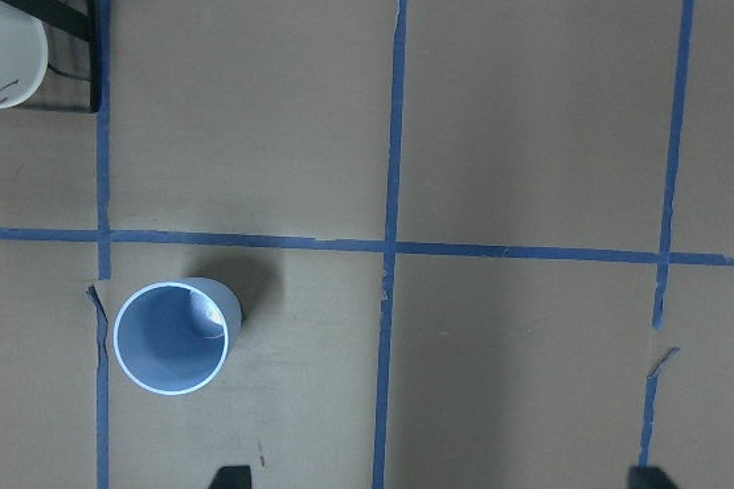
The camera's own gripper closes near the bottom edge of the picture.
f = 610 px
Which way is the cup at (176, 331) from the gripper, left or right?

left

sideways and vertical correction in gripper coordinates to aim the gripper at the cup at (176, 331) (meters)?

0.189 left, then 0.038 down

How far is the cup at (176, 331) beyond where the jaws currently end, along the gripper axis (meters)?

0.350

